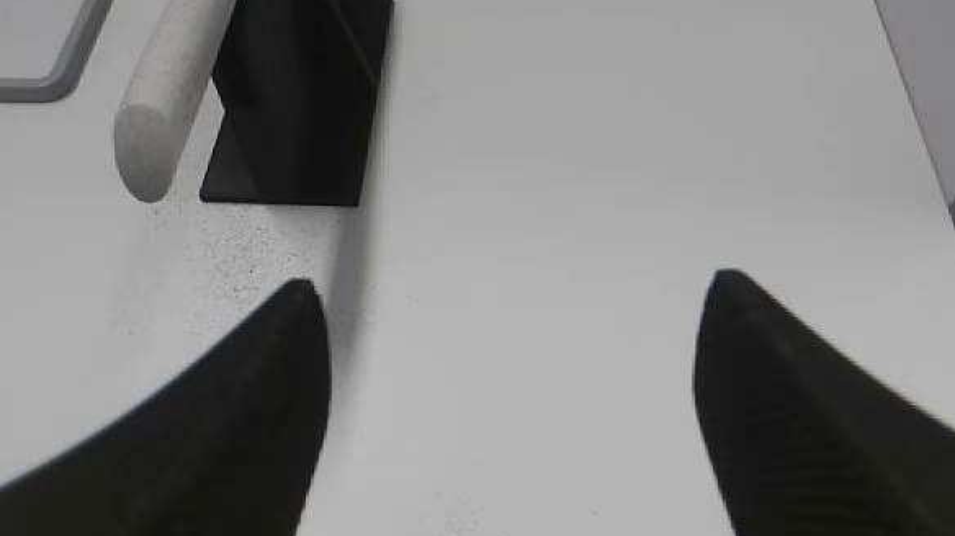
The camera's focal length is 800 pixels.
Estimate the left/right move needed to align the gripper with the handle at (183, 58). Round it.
Left 4 inches
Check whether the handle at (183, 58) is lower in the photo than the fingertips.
No
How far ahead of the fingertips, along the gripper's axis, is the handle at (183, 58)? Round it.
~6 inches
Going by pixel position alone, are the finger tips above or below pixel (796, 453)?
Above
